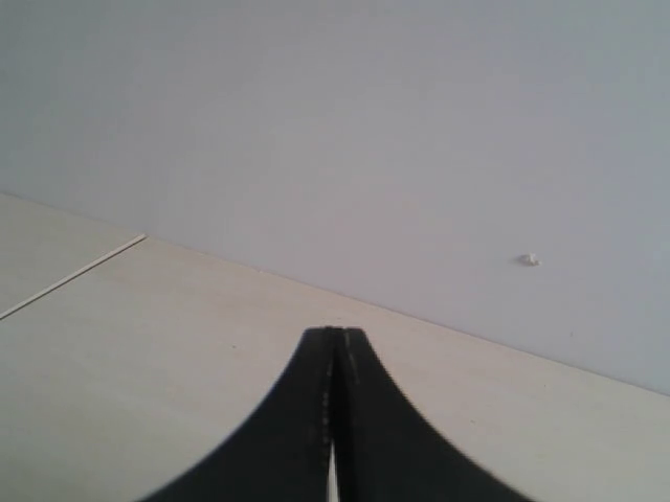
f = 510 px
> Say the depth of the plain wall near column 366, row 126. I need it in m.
That's 0.631 m.
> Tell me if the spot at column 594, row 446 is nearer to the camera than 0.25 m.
No
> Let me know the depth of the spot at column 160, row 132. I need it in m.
The depth is 0.702 m.
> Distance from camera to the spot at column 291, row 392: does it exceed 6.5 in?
No
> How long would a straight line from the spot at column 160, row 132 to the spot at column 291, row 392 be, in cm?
roughly 67.5 cm
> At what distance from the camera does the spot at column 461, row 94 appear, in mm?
592 mm from the camera.
